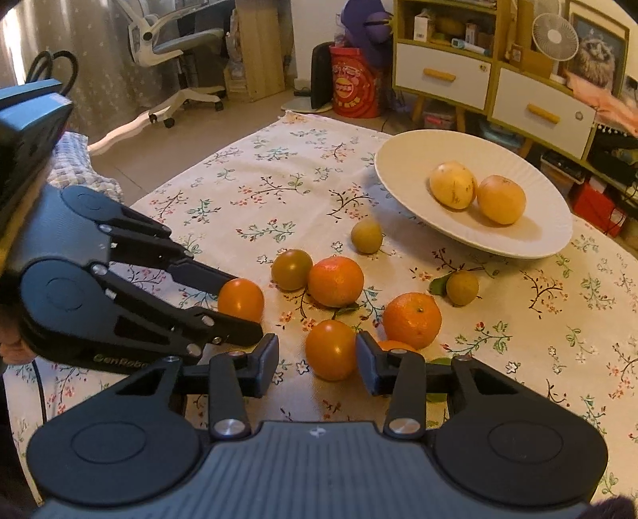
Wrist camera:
depth of the point at column 145, row 181: 102.7 centimeters
Distance (the point at column 331, row 124, the point at column 140, row 187): 93.5 centimeters
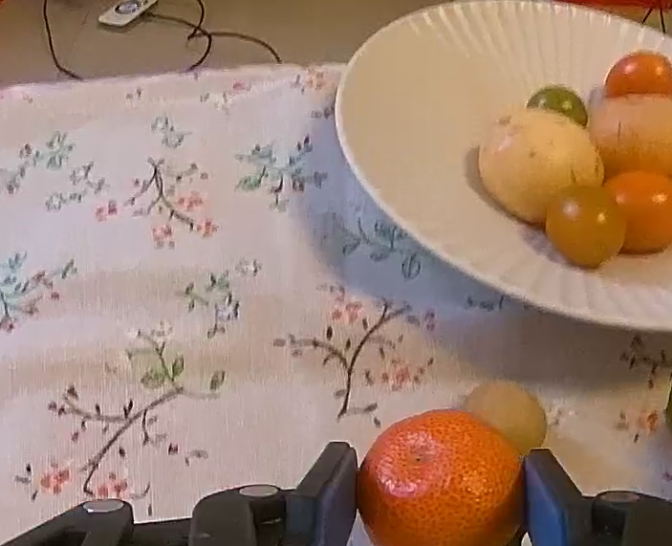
depth of the point at column 626, row 276: 24.4 centimeters
Distance (the point at column 224, row 289, the point at column 401, row 148): 8.7 centimeters
